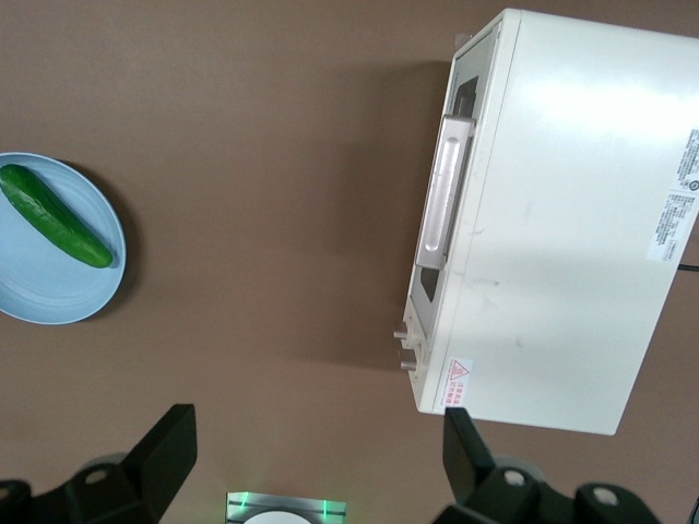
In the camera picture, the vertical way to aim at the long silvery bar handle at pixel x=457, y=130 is up.
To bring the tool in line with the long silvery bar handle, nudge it right.
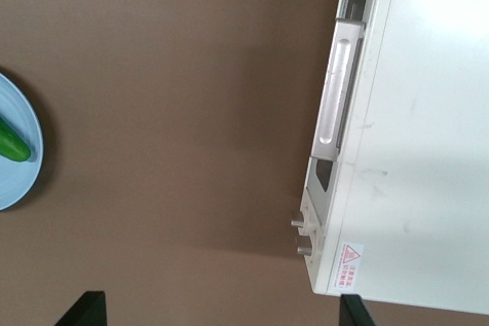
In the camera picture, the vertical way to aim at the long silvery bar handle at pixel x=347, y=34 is up.
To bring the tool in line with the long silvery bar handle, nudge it right.
